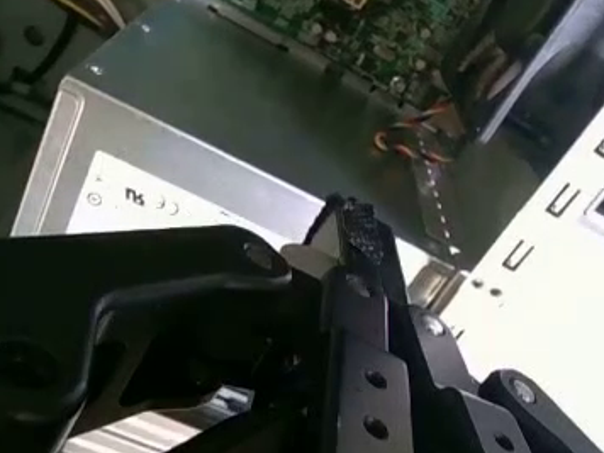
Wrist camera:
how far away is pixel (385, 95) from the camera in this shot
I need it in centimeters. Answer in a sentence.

Relative to the camera, pixel (385, 95) sits at a depth of 35.2 centimetres.

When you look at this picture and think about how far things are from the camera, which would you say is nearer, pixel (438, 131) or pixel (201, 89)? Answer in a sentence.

Comparing pixel (438, 131) and pixel (201, 89), the smaller distance from the camera belongs to pixel (201, 89).

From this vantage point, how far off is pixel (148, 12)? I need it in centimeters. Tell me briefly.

The range from the camera to pixel (148, 12) is 28.8 centimetres.

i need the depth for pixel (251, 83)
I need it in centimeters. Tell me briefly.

Pixel (251, 83) has a depth from the camera of 28.1 centimetres.

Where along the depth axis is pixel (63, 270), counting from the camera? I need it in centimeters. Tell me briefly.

The depth of pixel (63, 270) is 8.7 centimetres.

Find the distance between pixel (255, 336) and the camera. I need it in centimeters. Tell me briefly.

The picture puts pixel (255, 336) at a depth of 10.8 centimetres.

